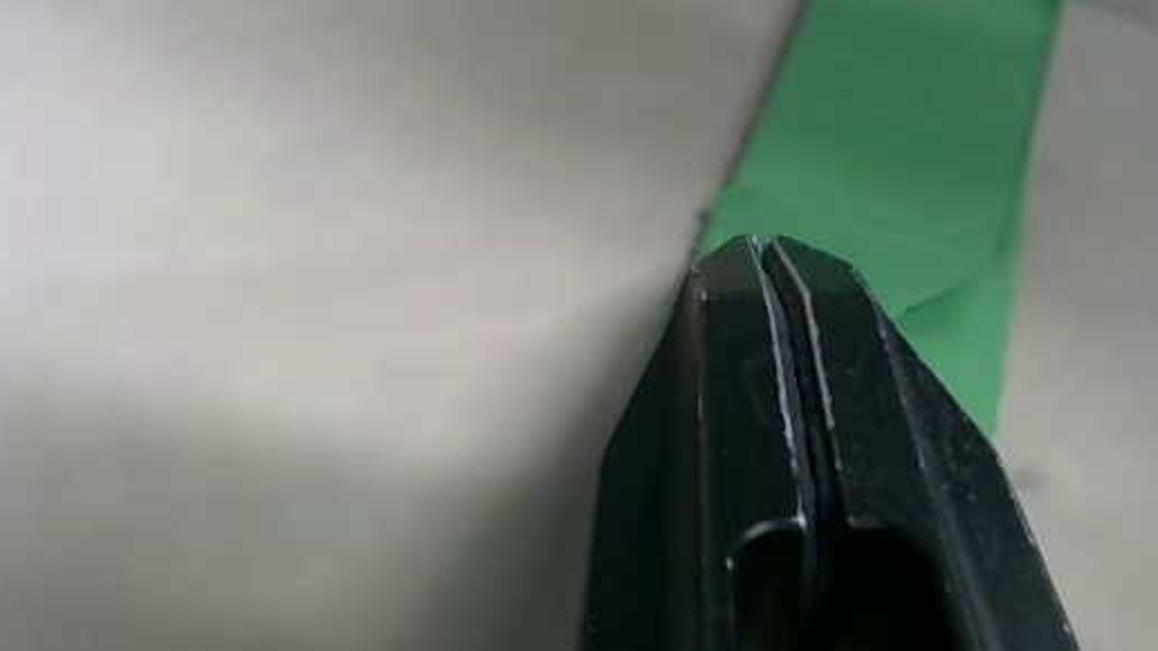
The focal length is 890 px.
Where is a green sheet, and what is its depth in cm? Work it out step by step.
Pixel: (887, 149)
Endpoints: (762, 115), (1027, 162)
Span in pixels = sqrt((1027 - 762)**2 + (162 - 115)**2) = 269 px
Physical span ~ 3.6 cm
Distance from the camera = focal length * physical span / span in pixels = 890 * 3.6 / 269 = 11.9 cm
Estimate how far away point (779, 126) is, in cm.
11.5
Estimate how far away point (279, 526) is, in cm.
7.9
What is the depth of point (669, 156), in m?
0.109
